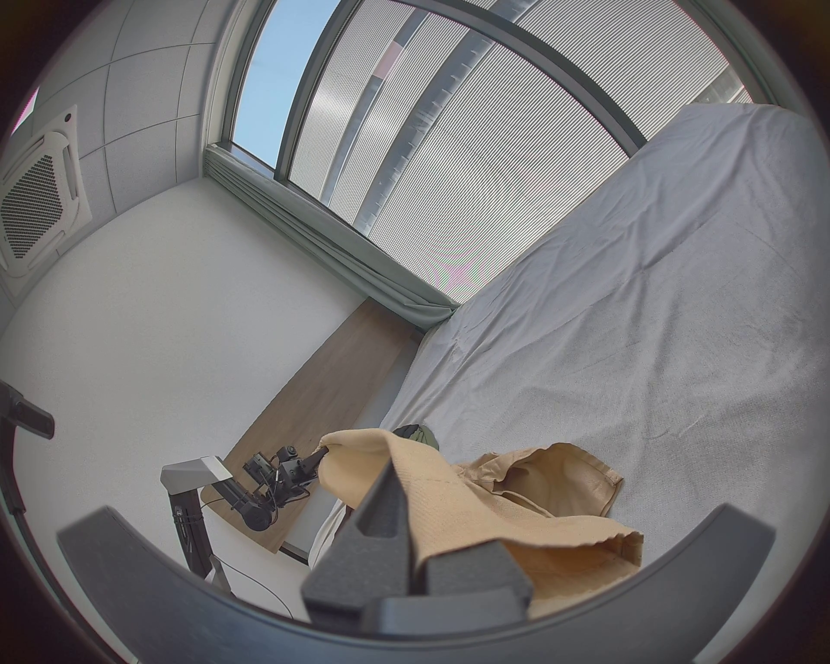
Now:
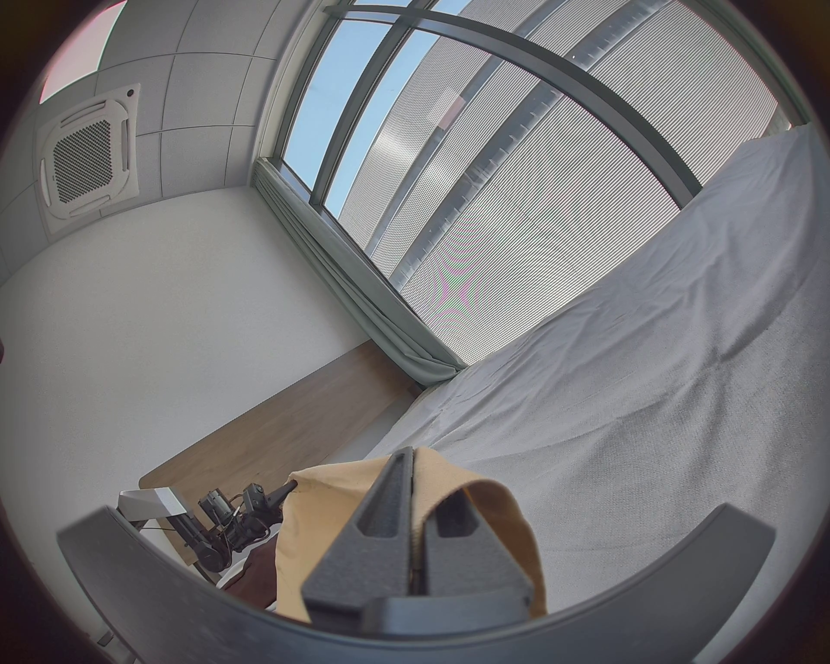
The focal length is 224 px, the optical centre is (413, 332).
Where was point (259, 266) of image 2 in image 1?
[241, 254]
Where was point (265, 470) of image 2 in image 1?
[315, 435]
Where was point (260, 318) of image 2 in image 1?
[261, 303]
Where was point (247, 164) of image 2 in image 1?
[196, 154]
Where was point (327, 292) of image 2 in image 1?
[314, 264]
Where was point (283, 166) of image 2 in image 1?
[234, 148]
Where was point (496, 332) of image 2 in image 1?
[481, 271]
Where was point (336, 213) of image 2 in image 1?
[305, 185]
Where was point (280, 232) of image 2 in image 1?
[249, 215]
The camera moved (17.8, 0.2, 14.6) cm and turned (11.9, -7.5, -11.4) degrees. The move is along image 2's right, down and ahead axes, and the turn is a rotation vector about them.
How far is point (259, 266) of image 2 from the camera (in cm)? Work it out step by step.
In image 1: (241, 254)
Lens distortion: too large to triangulate
Depth: about 131.5 cm
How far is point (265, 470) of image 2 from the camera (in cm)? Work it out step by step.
In image 1: (315, 435)
Lens distortion: too large to triangulate
Depth: about 73.5 cm
